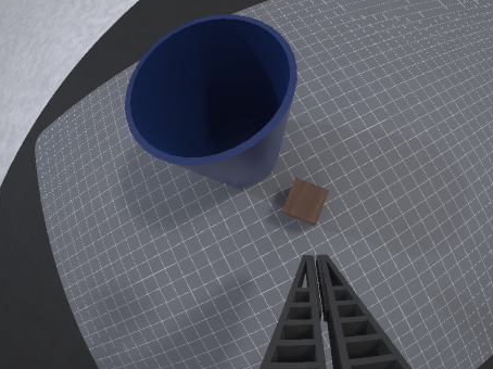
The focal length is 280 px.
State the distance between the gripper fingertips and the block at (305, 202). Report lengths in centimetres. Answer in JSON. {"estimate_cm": 5.9}
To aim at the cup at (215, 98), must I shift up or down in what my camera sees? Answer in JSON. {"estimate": "up"}
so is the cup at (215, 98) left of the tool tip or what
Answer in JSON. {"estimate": true}
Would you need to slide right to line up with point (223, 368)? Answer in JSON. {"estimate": false}
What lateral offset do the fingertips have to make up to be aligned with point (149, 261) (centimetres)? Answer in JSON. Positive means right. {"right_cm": -11.3}
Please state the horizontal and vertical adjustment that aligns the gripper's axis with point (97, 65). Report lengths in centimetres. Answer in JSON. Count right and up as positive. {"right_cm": -21.2, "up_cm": 11.0}
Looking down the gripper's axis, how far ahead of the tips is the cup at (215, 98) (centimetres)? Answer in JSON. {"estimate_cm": 8.5}
